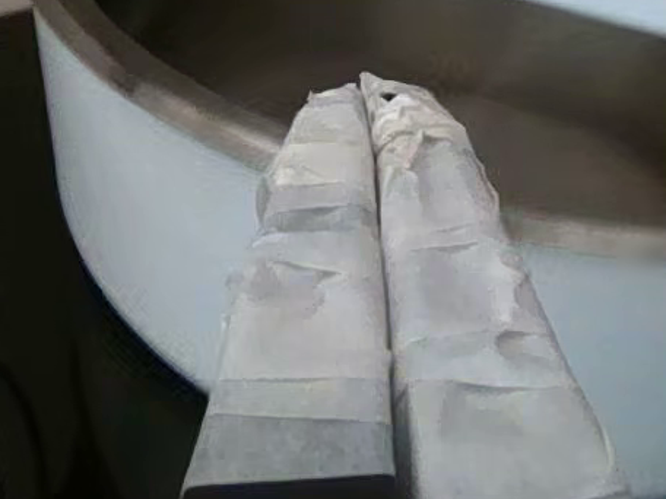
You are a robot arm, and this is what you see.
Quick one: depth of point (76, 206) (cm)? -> 29.9 centimeters
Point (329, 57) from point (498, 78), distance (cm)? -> 7.4 centimeters
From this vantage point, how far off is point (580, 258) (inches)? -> 7.7 inches
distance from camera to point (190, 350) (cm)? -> 27.5 centimeters
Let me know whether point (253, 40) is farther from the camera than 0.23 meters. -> yep
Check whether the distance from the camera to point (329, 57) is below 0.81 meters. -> yep
